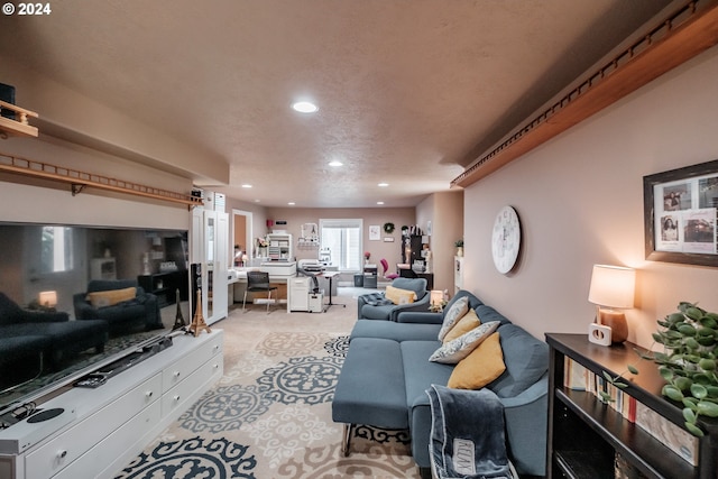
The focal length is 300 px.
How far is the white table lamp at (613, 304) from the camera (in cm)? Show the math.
Edge pixels: (615, 265), (606, 346)
Actual size ≈ 35.1 cm
Apparent size = √((615 − 606)² + (346 − 265)²) = 81 px
Depth = focal length × actual size / apparent size = 300 × 35.1 / 81 = 130.0 cm
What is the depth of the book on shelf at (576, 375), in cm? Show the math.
Edge pixels: (573, 359), (573, 389)
Actual size ≈ 13.6 cm
Apparent size = 389 − 359 = 30 px
Depth = focal length × actual size / apparent size = 300 × 13.6 / 30 = 136.0 cm
